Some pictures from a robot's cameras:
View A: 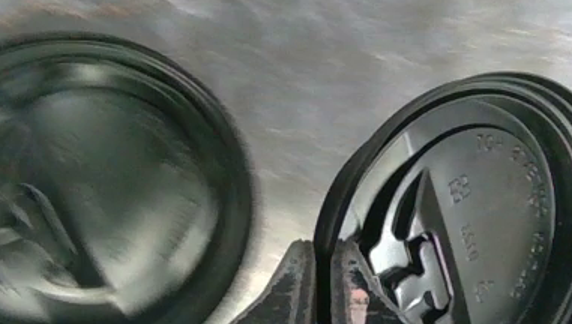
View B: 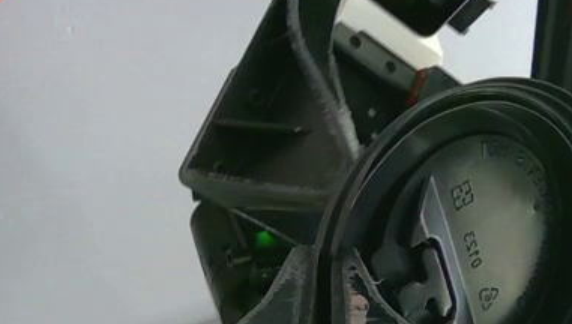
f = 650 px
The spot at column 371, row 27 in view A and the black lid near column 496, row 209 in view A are 7.7 cm apart.
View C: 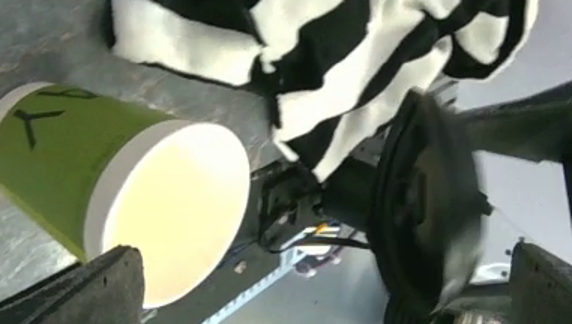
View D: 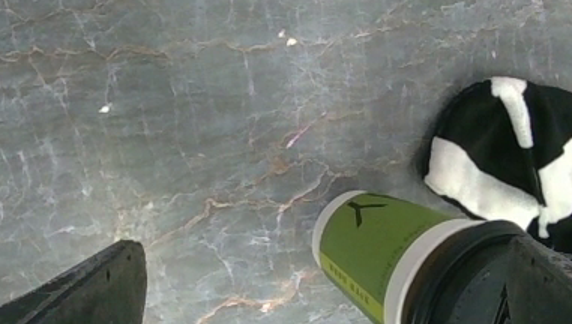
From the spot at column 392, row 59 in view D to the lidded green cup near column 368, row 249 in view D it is 12.9 cm.
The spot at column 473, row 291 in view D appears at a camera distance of 30.7 cm.
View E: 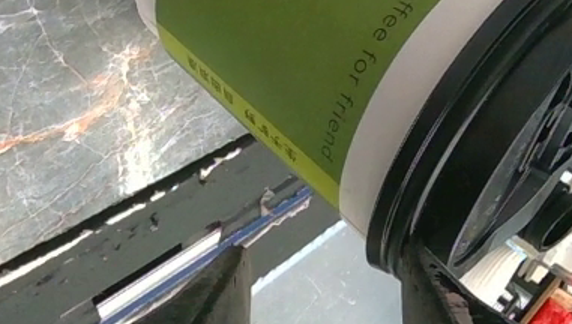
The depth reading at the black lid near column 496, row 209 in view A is 15.8 cm.
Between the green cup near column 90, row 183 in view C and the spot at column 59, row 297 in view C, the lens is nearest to the spot at column 59, row 297 in view C.
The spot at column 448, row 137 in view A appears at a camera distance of 14.8 cm.
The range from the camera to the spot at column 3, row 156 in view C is 30.9 cm.
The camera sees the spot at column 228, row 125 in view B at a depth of 23.7 cm.
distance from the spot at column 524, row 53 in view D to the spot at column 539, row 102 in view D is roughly 4.9 cm
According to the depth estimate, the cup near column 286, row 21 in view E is 15.3 cm from the camera.
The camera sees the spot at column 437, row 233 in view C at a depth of 22.6 cm.
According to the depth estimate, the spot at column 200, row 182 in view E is 28.5 cm from the camera.
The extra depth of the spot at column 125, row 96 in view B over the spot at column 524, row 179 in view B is 56.5 cm.
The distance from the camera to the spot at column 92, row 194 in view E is 23.9 cm.
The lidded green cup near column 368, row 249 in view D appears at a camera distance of 35.6 cm.
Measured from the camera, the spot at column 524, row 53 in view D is 46.6 cm away.
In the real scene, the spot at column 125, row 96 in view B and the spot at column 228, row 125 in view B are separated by 51.3 cm, point to point.
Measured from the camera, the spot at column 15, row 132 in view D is 32.0 cm away.
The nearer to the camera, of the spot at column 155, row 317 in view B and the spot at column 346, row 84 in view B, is the spot at column 346, row 84 in view B.
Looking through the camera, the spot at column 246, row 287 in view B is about 37.4 cm away.
